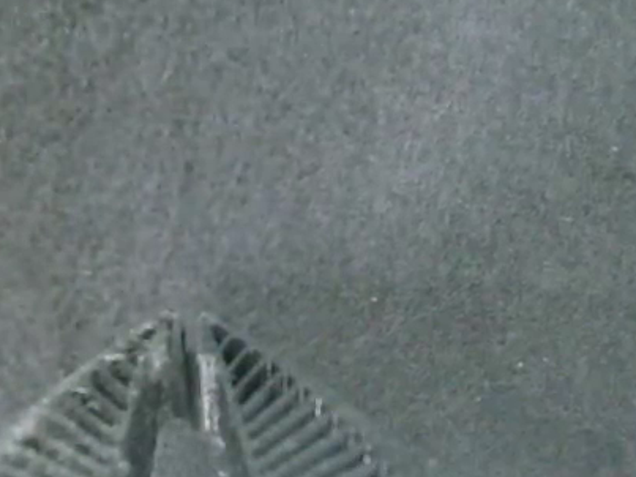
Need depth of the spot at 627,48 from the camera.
0.147 m.
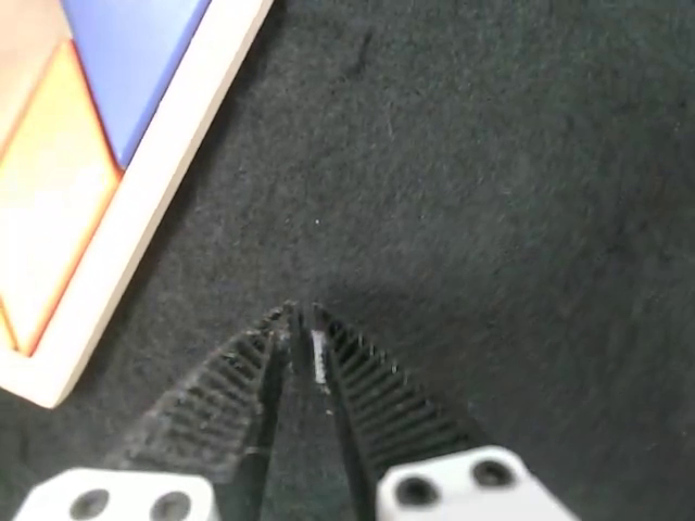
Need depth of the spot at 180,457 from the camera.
0.082 m.
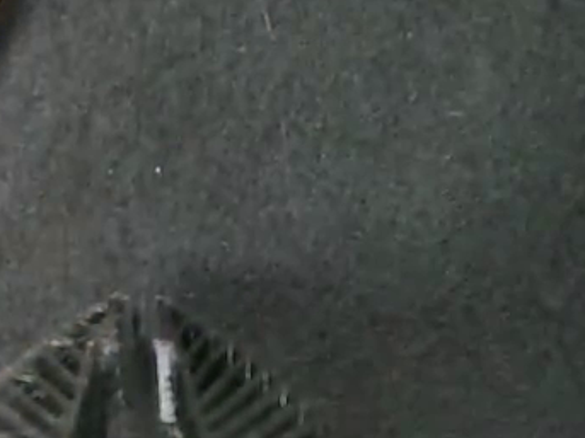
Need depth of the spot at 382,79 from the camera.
0.139 m.
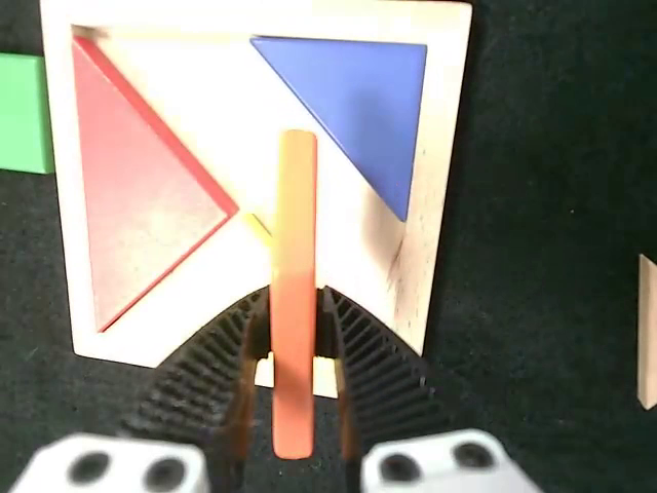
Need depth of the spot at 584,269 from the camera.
0.144 m.
